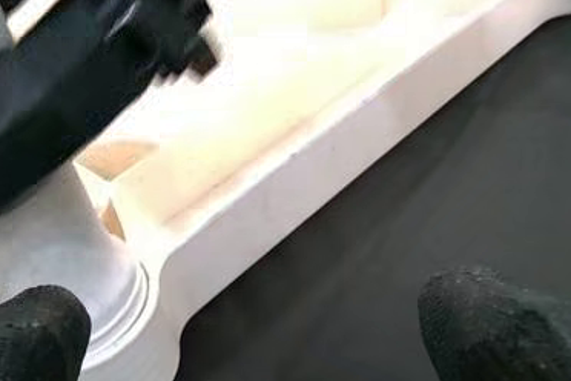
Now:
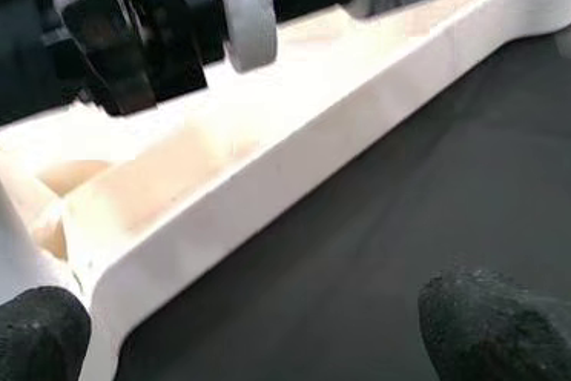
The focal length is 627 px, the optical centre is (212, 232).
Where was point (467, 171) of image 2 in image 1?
[498, 154]
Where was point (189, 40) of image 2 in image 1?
moved
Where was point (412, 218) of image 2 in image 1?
[444, 202]
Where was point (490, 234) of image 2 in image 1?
[526, 217]
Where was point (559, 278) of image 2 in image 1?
out of view
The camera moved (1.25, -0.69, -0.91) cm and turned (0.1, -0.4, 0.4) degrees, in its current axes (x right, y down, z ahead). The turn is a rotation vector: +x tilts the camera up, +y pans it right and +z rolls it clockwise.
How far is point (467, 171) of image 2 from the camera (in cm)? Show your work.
Match in image 1: (498, 154)
Lens distortion: small
With the camera's turn undone = (498, 154) rotated by (-0.1, 0.4, -0.4) degrees = (503, 153)
Shift in x = 503 - 467 = 36 px
Pixels from centre = 503 - 212 = 291 px
Depth = (focal length × move right - pixels from centre × move ahead) / shift = (627 × 1.25 - 291 × (-0.91)) / 36 = (783.75 - (-264.81)) / 36 = 1048.56 / 36 = 29.1 cm
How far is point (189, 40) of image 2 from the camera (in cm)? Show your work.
Match in image 1: it moved, so can't triangulate
Depth by eye ≈ 13.9 cm
